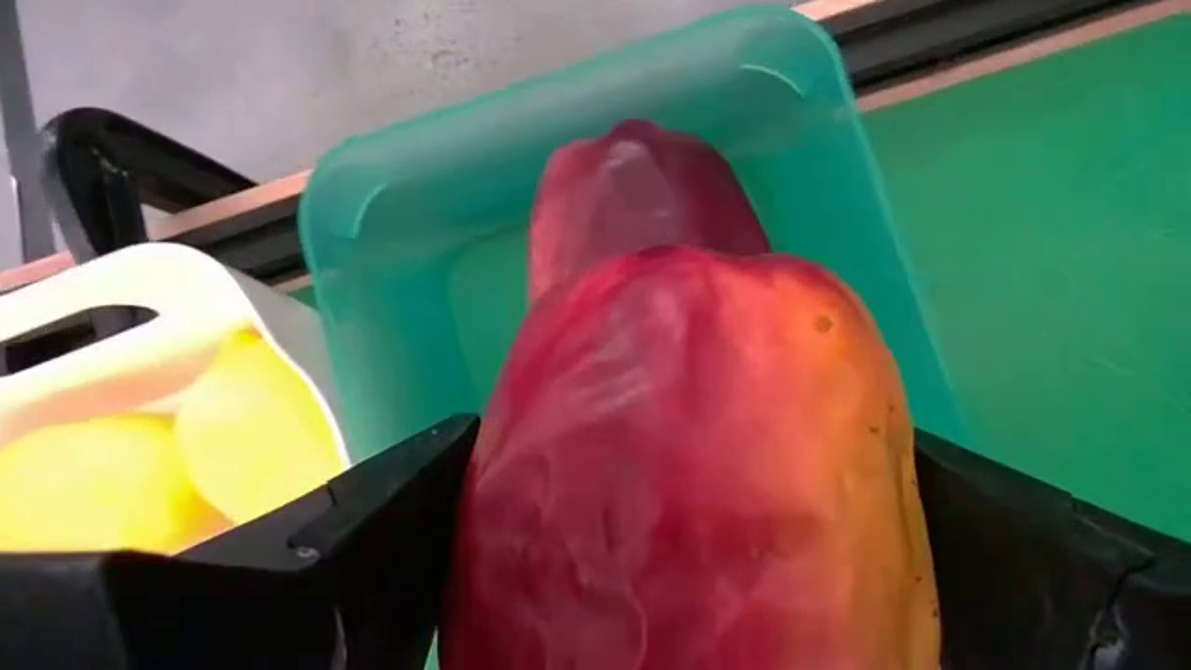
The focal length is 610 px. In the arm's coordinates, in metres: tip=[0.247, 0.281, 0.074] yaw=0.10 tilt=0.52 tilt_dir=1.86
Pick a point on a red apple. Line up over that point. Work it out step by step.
Red apple: at (693, 464)
Spot straight below the gripper: (656, 446)
Gap right in the picture ~ 0.005 m
Gap up in the picture ~ -0.001 m
Picture right, in the arm's axes = (cos(yaw), sin(yaw)) = (cos(0.10), sin(0.10)) = (0.995, 0.100)
Picture up, in the arm's axes = (-sin(yaw), cos(yaw)) = (-0.100, 0.995)
Move = gap right * picture right + gap up * picture up = 0.005 * (0.995, 0.100) + (-0.001) * (-0.100, 0.995) = (0.005, 0.000) m
Goal = tip + move = (0.247, 0.281) + (0.005, 0.000) = (0.252, 0.281) m
Distance to move = sqrt(0.005**2 + 0.000**2) = 0.005 m
Lined up before moving (within 0.02 m)? 0.005 < 0.02, so yes
